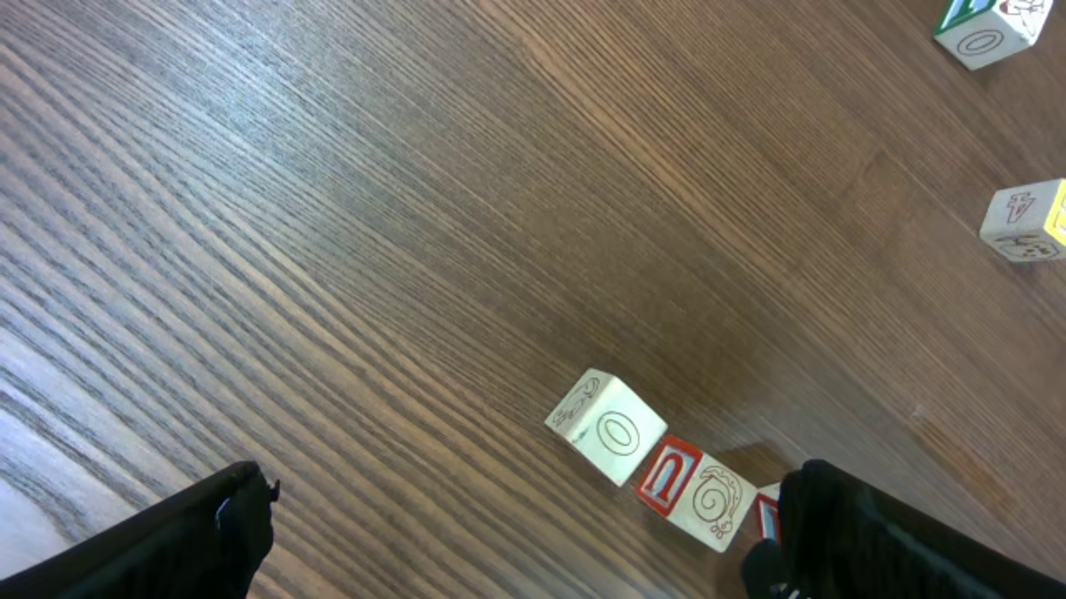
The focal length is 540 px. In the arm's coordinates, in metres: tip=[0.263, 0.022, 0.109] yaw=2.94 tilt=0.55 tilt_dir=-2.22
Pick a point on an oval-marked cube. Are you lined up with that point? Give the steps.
Oval-marked cube: pixel (990, 27)
Where the gripper would land: (453, 396)
Error right in the image ≈ 0.255 m
Error up in the image ≈ 0.175 m
Image right, in the arm's axes = (cos(yaw), sin(yaw)) = (cos(2.94), sin(2.94)) = (-0.980, 0.200)
Image up, in the arm's axes = (-sin(yaw), cos(yaw)) = (-0.200, -0.980)
Move = error right · image right + error up · image up = 0.255 · (-0.980, 0.200) + 0.175 · (-0.200, -0.980) = (-0.285, -0.120) m
New position = tip + move = (0.263, 0.022) + (-0.285, -0.120) = (-0.022, -0.098) m
Length of the move = √((-0.285)² + (-0.120)²) = 0.309 m
Lined up (within 0.02 m)? 0.309 ≥ 0.02, so no
